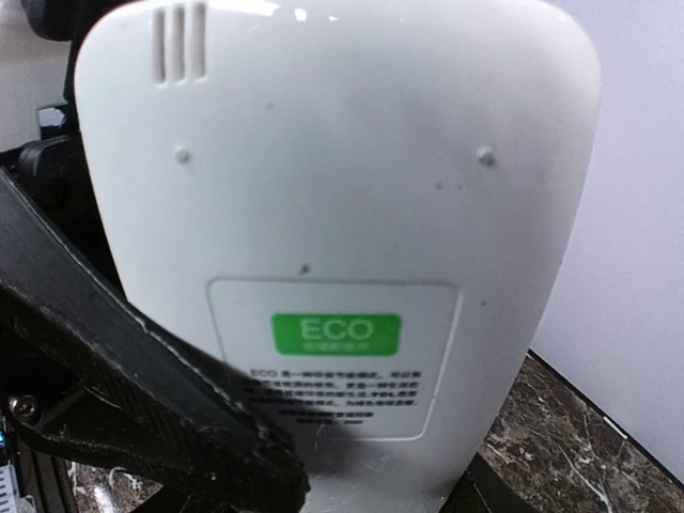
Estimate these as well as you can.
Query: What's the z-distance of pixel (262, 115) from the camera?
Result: 42 mm
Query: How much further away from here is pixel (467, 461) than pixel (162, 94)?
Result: 35 mm
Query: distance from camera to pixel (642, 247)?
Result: 396 mm
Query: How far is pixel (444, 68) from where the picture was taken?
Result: 39 mm
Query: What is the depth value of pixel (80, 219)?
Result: 82 mm
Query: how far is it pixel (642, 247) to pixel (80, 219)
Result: 603 mm
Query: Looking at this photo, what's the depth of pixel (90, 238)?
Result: 87 mm
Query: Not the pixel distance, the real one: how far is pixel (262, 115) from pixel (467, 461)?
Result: 84 mm
